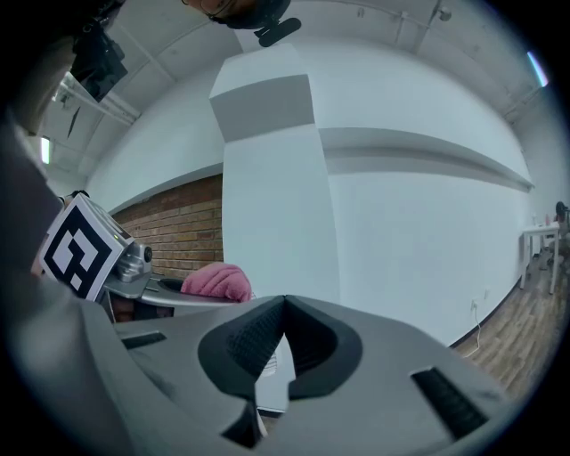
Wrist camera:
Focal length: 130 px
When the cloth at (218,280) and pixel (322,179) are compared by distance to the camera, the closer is the cloth at (218,280).
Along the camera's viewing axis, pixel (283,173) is 46 centimetres out.
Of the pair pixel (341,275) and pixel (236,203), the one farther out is pixel (341,275).
